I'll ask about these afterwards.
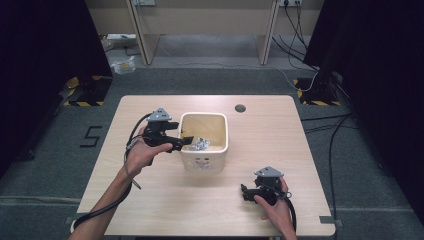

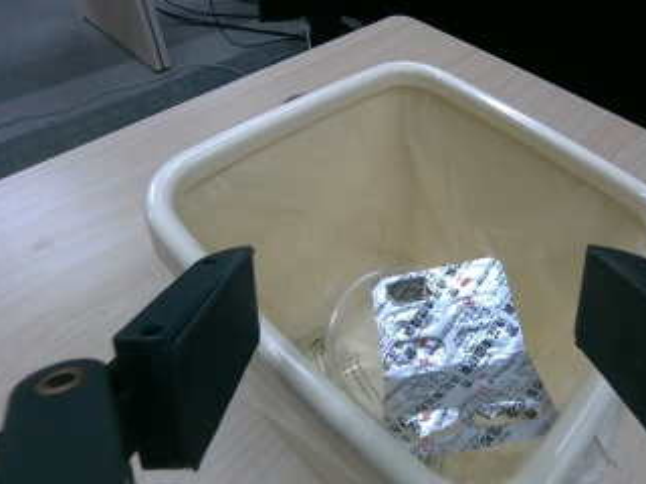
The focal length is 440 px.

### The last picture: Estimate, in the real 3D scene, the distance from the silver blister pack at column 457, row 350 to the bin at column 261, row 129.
11.7 cm

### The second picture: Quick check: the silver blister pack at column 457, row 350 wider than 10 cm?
nope

